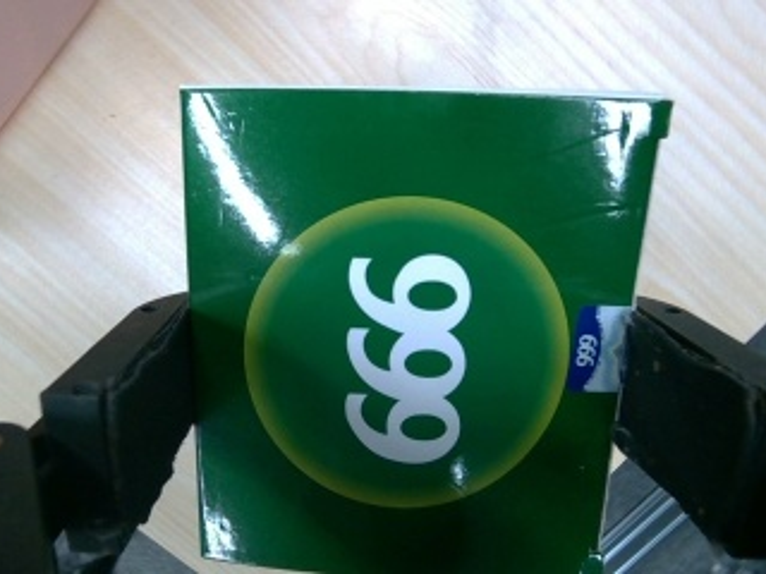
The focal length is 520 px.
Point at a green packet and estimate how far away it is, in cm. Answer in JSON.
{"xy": [415, 221], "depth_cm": 8.2}
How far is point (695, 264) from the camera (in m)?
0.235
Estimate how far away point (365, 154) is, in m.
0.081
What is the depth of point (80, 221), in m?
0.230
